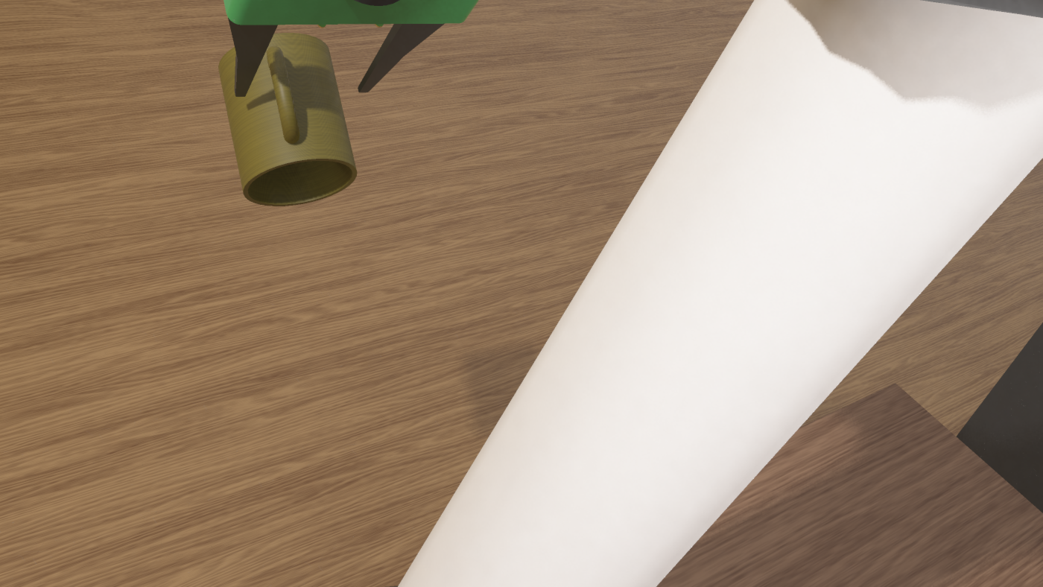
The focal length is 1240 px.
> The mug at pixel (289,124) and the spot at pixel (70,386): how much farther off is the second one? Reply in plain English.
It's 1.11 metres farther away.
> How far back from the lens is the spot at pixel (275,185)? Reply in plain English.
Close to 0.84 metres.
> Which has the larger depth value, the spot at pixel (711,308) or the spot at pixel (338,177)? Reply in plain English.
That would be the spot at pixel (338,177).
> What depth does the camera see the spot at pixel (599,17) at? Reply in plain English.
Looks like 3.56 metres.
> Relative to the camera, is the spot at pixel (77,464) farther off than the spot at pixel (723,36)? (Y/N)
N
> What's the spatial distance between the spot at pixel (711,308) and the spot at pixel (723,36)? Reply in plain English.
Looks like 3.56 metres.
